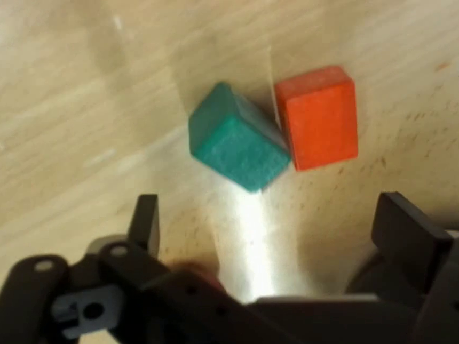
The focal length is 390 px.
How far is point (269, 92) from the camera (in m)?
0.169
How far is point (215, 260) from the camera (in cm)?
23.4
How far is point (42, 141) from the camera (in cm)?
17.7
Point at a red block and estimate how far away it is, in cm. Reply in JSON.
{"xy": [321, 120], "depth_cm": 15.4}
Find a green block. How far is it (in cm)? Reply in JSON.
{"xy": [239, 141], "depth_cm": 14.3}
